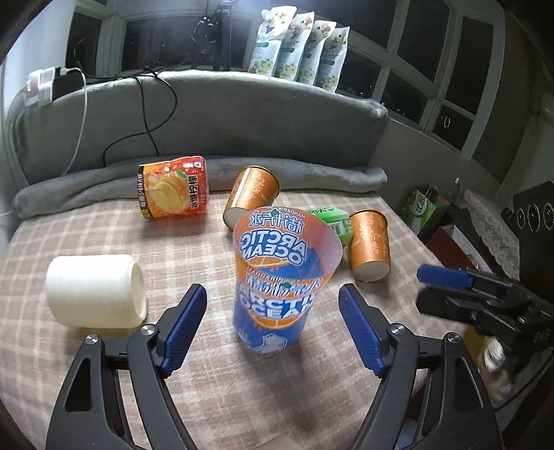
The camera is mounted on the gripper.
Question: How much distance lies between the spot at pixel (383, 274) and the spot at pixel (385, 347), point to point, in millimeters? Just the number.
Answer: 216

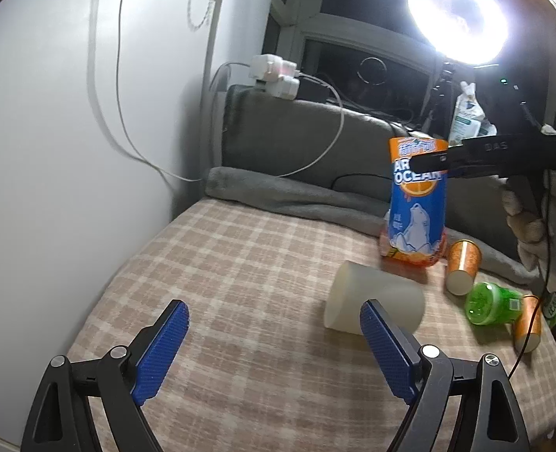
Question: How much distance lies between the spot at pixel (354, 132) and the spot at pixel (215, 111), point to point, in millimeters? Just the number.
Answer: 260

